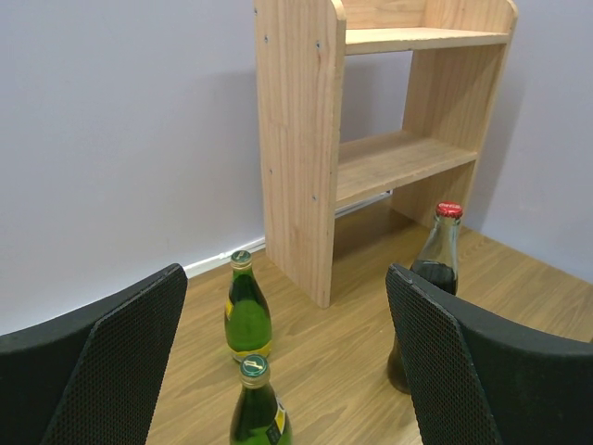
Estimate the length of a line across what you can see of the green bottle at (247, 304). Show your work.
Real size ≈ 5.7 cm
Endpoints: (226, 307), (266, 303)
Size in the image = √((266 − 226)² + (307 − 303)²) = 40 px
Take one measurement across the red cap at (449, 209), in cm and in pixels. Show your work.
Real size ≈ 2.7 cm
Endpoints: (437, 207), (462, 211)
Size in the image = √((462 − 437)² + (211 − 207)²) = 25 px
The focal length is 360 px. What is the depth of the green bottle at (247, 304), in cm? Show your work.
Depth = focal length × real size ÷ size in the image = 360 × 5.7 ÷ 40 = 51.3 cm
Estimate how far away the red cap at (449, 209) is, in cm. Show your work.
Depth = focal length × real size ÷ size in the image = 360 × 2.7 ÷ 25 = 38.9 cm
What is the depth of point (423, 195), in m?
0.869
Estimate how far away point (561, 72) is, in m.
0.682
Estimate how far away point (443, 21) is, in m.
0.701
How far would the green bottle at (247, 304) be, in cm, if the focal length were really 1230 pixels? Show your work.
Depth = focal length × real size ÷ size in the image = 1230 × 5.7 ÷ 40 = 175.3 cm
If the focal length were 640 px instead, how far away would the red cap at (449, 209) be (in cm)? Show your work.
Depth = focal length × real size ÷ size in the image = 640 × 2.7 ÷ 25 = 69.1 cm
